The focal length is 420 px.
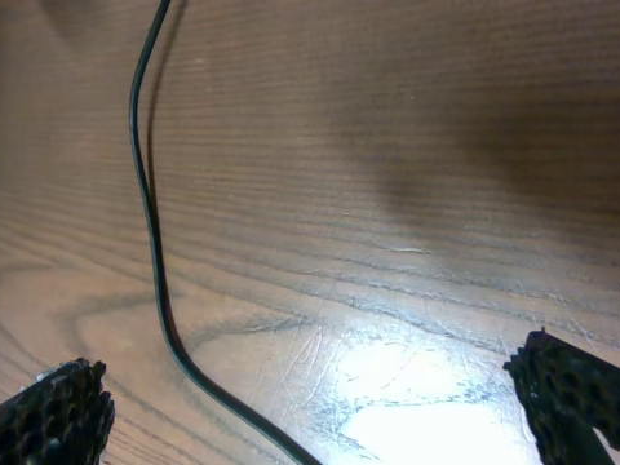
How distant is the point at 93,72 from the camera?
0.256m

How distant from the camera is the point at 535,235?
0.154 m

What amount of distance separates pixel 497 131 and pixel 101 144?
0.733 ft

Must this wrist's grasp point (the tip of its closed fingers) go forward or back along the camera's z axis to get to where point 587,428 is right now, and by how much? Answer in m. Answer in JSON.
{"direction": "back", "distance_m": 0.019}

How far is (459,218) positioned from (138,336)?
0.192m

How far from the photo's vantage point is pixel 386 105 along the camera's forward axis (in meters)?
0.176

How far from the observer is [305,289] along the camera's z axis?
0.195 metres

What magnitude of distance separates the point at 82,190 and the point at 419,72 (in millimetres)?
217

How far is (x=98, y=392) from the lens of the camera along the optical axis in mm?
94

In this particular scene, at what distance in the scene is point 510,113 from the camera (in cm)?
15.6

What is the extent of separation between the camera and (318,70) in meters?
0.189

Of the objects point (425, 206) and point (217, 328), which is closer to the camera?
point (425, 206)

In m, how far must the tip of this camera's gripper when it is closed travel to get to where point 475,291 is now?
0.097

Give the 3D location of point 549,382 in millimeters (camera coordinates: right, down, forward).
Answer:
(47, 30, 84)

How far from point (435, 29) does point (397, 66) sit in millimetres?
20

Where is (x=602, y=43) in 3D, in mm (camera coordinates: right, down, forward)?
(99, -64, 144)

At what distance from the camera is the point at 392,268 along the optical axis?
0.582 feet

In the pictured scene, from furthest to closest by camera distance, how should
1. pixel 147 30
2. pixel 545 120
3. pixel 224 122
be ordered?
pixel 147 30 > pixel 224 122 > pixel 545 120

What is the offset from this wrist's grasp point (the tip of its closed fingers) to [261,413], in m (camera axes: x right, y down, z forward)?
(-0.020, 0.056, 0.114)

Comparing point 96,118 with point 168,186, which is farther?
point 96,118

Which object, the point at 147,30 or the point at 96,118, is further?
the point at 96,118

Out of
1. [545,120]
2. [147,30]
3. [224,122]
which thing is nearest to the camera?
[545,120]

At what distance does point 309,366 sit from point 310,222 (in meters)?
0.067

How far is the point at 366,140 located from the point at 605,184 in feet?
0.286

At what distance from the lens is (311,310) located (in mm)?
194

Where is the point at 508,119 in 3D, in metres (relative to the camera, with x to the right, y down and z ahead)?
(0.073, -0.042, 0.157)

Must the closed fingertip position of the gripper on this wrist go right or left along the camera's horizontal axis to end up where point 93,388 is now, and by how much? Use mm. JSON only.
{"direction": "left", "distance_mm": 44}
